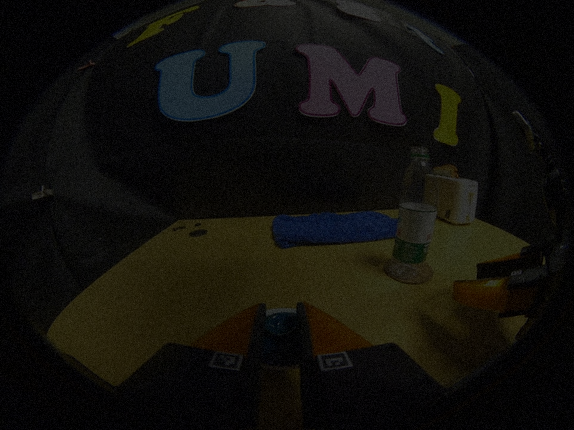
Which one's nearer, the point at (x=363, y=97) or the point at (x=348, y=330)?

the point at (x=348, y=330)

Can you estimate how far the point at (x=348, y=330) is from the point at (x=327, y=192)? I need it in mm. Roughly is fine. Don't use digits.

five hundred nineteen millimetres

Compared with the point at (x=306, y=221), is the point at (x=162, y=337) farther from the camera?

no

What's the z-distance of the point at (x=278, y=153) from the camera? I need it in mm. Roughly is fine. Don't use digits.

five hundred four millimetres

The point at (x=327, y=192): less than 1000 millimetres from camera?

yes

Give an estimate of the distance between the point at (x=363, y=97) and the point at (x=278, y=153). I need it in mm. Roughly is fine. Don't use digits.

three hundred thirty-two millimetres

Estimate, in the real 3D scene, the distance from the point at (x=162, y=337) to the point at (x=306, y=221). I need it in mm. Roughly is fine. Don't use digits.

four hundred twenty-eight millimetres

